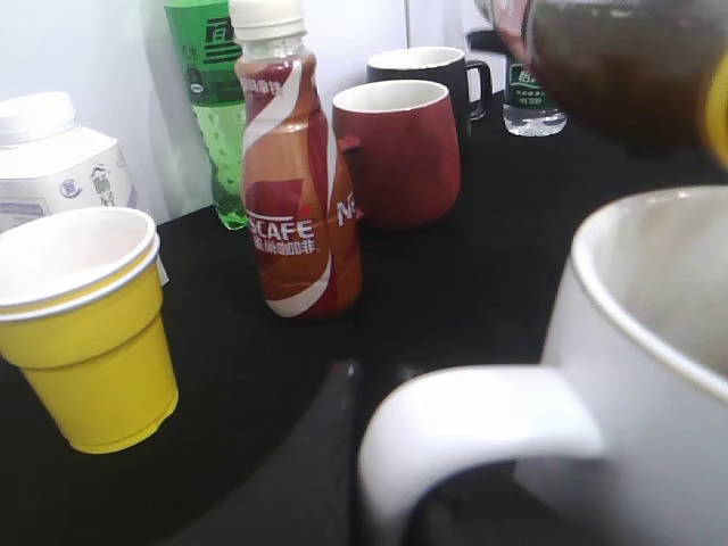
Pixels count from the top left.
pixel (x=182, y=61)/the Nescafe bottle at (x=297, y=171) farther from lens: Pixel (x=182, y=61).
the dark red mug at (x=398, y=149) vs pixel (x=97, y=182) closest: Pixel (x=97, y=182).
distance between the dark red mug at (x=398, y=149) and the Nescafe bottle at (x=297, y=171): 0.107 m.
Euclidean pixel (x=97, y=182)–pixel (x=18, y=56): 0.115 m.
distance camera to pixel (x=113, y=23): 0.365 m.
